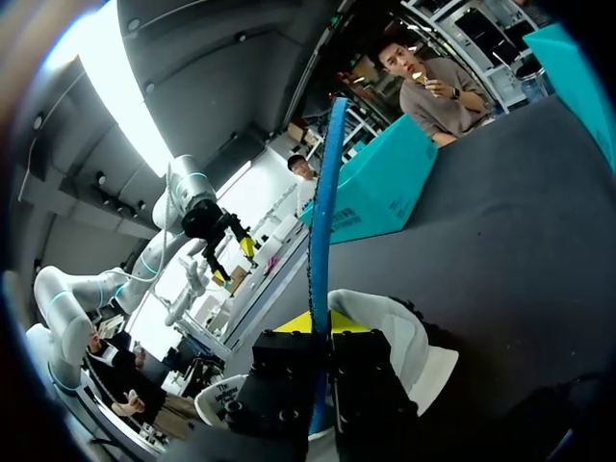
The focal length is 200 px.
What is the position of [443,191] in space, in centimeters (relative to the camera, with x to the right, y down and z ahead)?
(23.1, -8.9, 33.4)

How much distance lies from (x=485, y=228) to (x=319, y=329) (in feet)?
0.78

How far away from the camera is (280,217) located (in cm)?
421.0

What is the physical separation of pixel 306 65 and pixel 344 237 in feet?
13.61

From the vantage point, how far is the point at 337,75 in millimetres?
2564

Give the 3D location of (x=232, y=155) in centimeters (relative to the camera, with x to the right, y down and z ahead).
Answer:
(-230.3, -207.1, 447.0)

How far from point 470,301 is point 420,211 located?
0.781ft

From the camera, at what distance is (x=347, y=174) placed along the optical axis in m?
0.76

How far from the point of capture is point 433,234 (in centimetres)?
28.3

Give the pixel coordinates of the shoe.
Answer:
(391, 332)

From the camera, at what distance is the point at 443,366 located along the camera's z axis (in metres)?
0.12

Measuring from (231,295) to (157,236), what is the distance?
4124 mm

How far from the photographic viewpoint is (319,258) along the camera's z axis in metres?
0.09

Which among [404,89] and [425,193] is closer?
[425,193]

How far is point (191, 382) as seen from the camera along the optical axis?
3.545 feet

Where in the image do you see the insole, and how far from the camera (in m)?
[322,221], 0.087 m

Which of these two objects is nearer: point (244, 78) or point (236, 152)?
point (244, 78)

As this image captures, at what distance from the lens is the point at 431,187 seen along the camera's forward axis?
0.38 m

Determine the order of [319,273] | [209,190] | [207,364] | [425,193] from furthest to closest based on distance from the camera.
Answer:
[207,364] > [209,190] > [425,193] > [319,273]
